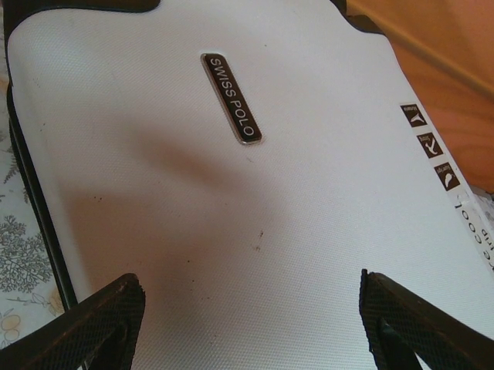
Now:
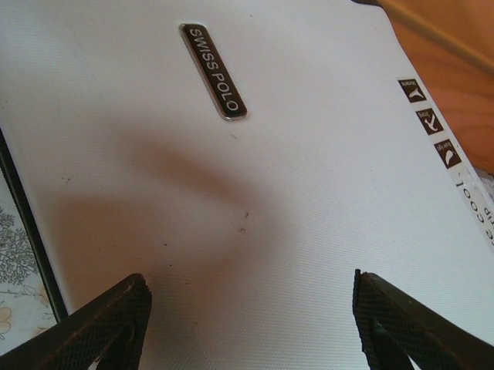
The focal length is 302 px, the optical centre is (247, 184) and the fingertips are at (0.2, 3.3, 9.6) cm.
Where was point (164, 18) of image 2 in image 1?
[188, 48]
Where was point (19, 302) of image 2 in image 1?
[28, 310]
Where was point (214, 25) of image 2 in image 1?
[232, 54]
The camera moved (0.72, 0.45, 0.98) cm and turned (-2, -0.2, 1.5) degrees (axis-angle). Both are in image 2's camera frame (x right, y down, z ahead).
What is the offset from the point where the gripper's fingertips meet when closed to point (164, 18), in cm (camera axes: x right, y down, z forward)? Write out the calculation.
In image 1: (188, 48)
Lens distortion: small
Corrected for the turn = (188, 48) rotated by (2, 0.2, -1.5) degrees = (184, 37)
Disparity in x = 184 - 164 = 20 px
Pixels from centre = 184 - 247 = -63 px
Depth = (focal length * move right - pixels from centre * move ahead) / disparity = (302 * 0.72 - (-63) * 0.98) / 20 = (217.44 - (-61.74)) / 20 = 279.18 / 20 = 14.0 cm
Right of the camera = (x - centre x) * depth / focal length = (164 - 247) * 14.0 / 302 = -3.8 cm
Down from the camera = (y - centre y) * depth / focal length = (18 - 184) * 14.0 / 302 = -7.7 cm
From the fingertips = (right, down, depth) - fingertips = (-3.8, -7.7, 14.0) - (0.2, 3.3, 9.6) = (-4.0, -11.0, 4.4) cm
Is that point where the fingertips would close? no
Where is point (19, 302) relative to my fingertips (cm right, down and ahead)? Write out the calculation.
In image 1: (28, 310)
Lens distortion: small
Corrected for the turn = (28, 310) rotated by (2, 0.2, -1.5) degrees = (36, 303)
Disparity in x = 36 - 19 = 17 px
Pixels from centre = 36 - 247 = -211 px
Depth = (focal length * move right - pixels from centre * move ahead) / disparity = (302 * 0.72 - (-211) * 0.98) / 17 = (217.44 - (-206.78)) / 17 = 424.22 / 17 = 25.0 cm
Right of the camera ~ -19.2 cm
Down from the camera ~ 9.9 cm
From the fingertips = (right, down, depth) - fingertips = (-19.2, 9.9, 25.0) - (0.2, 3.3, 9.6) = (-19.4, 6.6, 15.4) cm
Is that point where the fingertips would close? no
